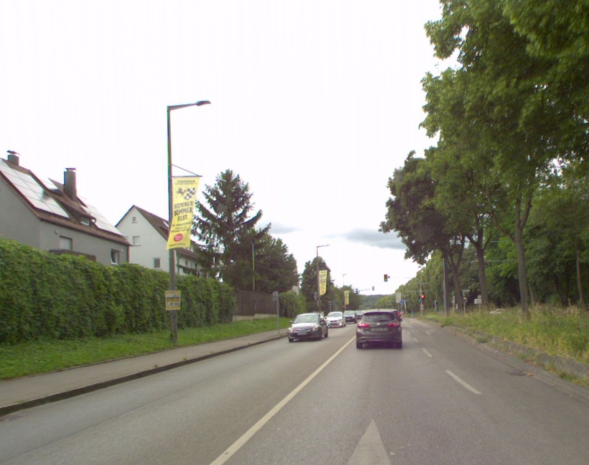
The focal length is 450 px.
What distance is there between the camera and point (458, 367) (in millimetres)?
10325

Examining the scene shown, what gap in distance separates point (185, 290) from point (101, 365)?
1186cm

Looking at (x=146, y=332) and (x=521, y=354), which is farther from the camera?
(x=146, y=332)

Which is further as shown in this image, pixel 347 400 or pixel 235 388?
pixel 235 388

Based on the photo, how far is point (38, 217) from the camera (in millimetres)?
33328

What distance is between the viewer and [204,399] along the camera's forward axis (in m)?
8.22

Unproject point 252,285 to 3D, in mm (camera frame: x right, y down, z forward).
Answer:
(-3744, 5134, 43756)

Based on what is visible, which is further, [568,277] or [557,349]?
[568,277]

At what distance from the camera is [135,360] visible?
16.0 meters

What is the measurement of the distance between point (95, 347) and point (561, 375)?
15.5m

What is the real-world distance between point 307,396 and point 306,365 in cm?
471

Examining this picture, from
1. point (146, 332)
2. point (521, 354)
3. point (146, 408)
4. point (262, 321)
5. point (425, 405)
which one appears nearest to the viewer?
point (425, 405)

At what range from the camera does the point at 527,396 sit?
657cm

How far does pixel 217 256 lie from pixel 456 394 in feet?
127

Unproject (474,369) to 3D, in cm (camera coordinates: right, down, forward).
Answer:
(431, 321, 982)

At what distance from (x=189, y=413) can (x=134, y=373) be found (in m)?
6.18

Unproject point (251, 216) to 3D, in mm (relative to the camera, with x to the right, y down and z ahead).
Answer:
(-4107, -1360, 48356)

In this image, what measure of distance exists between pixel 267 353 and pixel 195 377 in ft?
20.0

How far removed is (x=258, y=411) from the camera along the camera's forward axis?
6.65m

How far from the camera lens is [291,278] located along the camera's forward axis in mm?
57894

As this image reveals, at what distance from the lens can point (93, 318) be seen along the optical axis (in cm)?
1848

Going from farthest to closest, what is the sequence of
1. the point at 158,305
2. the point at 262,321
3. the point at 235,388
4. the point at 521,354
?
the point at 262,321, the point at 158,305, the point at 521,354, the point at 235,388

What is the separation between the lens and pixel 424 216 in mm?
24700
